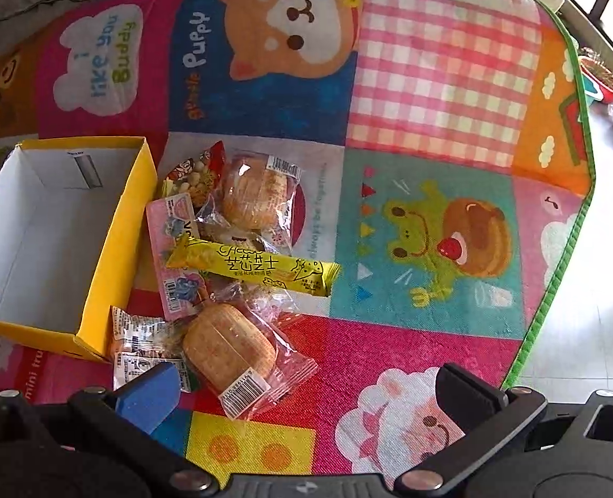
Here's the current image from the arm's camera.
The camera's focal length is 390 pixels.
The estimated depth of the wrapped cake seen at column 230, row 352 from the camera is 0.274 m.
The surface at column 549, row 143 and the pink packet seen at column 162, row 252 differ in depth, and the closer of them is the pink packet seen at column 162, row 252.
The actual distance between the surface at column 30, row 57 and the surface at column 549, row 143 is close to 0.664 m.
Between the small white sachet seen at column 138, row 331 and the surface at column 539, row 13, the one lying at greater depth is the surface at column 539, row 13.
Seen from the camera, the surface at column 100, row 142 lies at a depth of 0.331 m.
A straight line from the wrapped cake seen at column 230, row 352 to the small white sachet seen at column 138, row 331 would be 0.079 m long.
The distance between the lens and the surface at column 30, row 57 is 0.380 m.
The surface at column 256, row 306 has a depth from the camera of 0.317 m.
